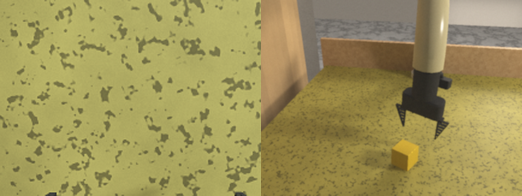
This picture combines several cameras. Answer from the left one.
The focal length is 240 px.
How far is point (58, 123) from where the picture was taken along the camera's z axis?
16.1cm

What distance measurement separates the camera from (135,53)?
0.474ft

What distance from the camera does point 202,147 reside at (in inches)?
5.51

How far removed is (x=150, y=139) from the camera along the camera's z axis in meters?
0.15

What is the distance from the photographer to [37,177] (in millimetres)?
169

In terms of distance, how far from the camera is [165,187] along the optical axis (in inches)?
5.84

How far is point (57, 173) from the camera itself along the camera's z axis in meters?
0.17

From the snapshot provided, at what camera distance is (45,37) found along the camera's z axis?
157mm
